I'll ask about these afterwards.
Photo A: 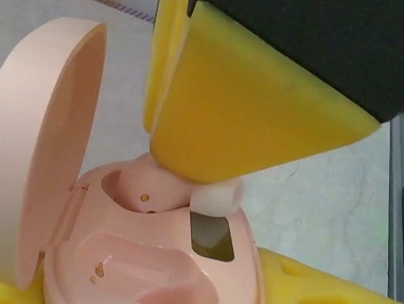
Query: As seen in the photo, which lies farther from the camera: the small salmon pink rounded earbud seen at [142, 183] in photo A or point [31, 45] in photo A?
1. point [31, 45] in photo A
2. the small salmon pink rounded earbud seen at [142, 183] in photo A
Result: 2.
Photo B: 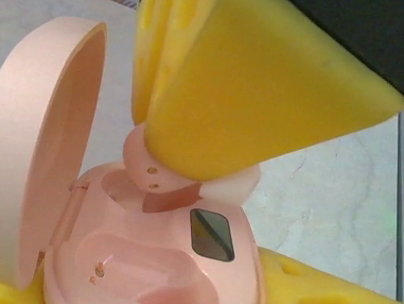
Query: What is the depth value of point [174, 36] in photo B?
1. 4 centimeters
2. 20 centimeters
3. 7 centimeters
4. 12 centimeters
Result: 3.
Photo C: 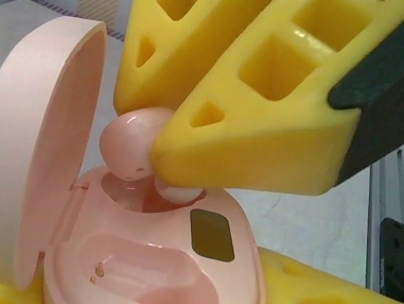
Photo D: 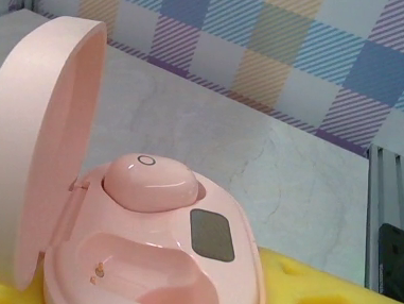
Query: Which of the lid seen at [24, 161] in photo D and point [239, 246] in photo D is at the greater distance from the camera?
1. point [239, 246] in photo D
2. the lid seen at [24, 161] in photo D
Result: 1.
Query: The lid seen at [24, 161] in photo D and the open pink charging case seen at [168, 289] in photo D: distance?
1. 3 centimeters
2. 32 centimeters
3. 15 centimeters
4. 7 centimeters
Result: 1.
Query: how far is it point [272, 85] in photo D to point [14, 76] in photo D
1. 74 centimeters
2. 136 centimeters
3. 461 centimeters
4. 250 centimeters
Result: 1.
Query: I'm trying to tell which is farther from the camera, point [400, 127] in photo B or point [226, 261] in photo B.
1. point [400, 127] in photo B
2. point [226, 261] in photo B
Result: 1.
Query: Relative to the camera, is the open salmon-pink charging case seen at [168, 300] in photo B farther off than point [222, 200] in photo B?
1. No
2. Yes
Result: 1.
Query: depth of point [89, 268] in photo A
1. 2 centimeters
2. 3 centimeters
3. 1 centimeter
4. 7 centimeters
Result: 4.
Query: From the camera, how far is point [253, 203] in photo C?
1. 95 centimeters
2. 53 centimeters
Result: 2.
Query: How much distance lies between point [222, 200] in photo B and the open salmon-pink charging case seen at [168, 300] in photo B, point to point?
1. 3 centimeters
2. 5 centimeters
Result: 1.
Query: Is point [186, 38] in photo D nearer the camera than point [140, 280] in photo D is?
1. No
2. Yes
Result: 1.
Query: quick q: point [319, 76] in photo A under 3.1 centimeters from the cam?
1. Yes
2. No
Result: 2.
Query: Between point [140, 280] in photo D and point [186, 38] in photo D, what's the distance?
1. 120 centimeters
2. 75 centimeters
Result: 2.
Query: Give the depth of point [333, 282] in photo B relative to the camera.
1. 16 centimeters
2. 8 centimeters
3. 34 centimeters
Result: 2.
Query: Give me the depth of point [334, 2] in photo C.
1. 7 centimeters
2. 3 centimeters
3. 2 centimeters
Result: 1.
